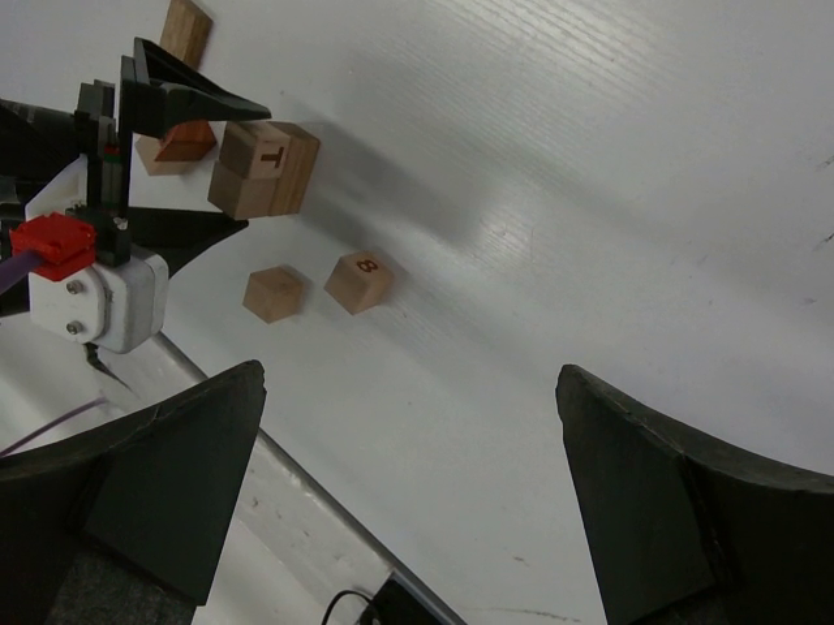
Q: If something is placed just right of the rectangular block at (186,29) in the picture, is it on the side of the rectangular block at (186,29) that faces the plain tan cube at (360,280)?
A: yes
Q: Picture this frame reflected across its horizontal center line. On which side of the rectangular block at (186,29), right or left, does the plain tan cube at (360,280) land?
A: right
